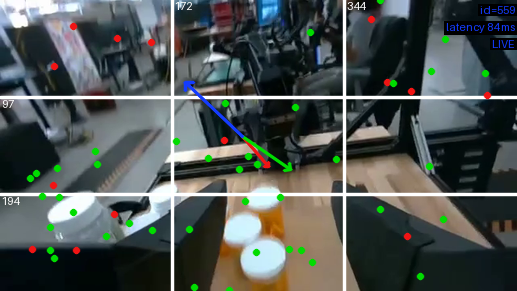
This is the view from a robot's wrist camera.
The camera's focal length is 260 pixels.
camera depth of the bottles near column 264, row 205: 321 mm
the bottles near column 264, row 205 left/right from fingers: 5 mm to the left
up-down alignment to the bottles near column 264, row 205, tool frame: 121 mm down
